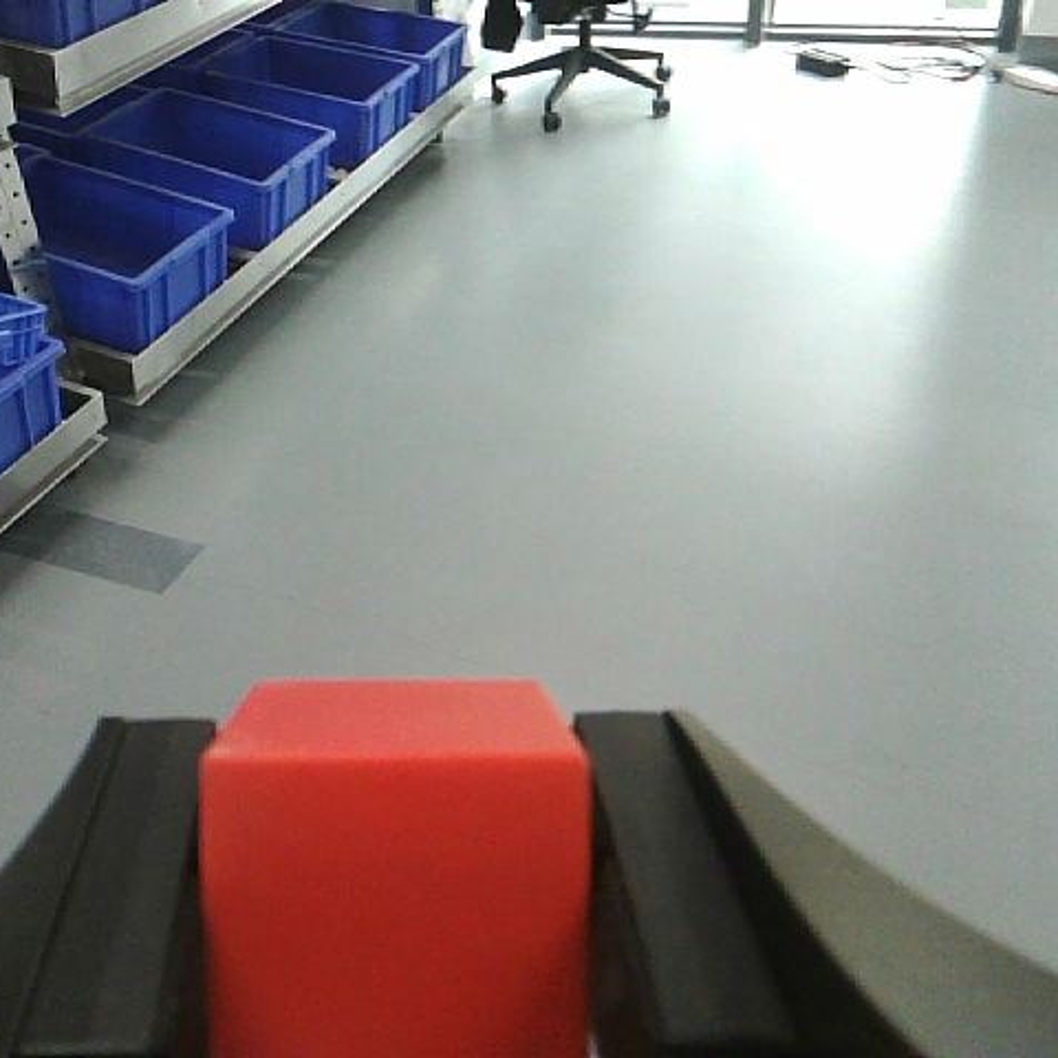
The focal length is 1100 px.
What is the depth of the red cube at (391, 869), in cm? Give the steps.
True span ~ 3.3 cm
Edges: (201, 869), (589, 869)
Apparent span = 589 - 201 = 388 px
Distance = focal length * true span / apparent span = 1100 * 3.3 / 388 = 9.4 cm
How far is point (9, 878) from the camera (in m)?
0.092
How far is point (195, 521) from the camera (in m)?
1.906
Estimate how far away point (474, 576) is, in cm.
171.5
